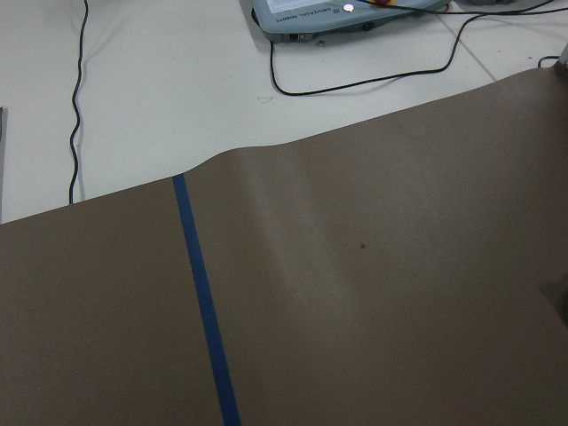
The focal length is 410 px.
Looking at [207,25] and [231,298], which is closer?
[231,298]

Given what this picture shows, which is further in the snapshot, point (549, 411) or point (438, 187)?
point (438, 187)

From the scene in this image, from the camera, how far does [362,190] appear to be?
1.090ft

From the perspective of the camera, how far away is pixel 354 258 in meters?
0.301

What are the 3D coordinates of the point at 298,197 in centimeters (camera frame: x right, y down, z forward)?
(1.1, -1.5, 33.3)

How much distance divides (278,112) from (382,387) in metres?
0.372

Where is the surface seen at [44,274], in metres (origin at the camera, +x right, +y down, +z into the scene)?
(-0.181, 0.045, 0.312)

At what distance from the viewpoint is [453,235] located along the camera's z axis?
30.6 cm

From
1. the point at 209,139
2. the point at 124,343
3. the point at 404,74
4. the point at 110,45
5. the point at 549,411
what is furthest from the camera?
the point at 110,45

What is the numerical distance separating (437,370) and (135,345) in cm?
19.8

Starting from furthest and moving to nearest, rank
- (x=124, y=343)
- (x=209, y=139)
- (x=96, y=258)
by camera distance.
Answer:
(x=209, y=139), (x=96, y=258), (x=124, y=343)

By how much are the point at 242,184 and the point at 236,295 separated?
0.319ft

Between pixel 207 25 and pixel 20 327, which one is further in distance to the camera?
pixel 207 25

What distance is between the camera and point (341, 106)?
1.734 ft

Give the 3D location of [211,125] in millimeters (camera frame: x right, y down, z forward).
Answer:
(-93, -115, 526)

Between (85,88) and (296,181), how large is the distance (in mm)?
406

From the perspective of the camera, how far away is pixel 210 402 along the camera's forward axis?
256 mm

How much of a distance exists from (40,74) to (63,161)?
7.45 inches

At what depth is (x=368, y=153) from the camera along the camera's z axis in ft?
1.155

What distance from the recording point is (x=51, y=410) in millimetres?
260

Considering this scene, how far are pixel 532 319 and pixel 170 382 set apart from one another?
0.780ft

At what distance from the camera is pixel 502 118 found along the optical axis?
36.2cm

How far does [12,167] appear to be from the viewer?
51.0 cm
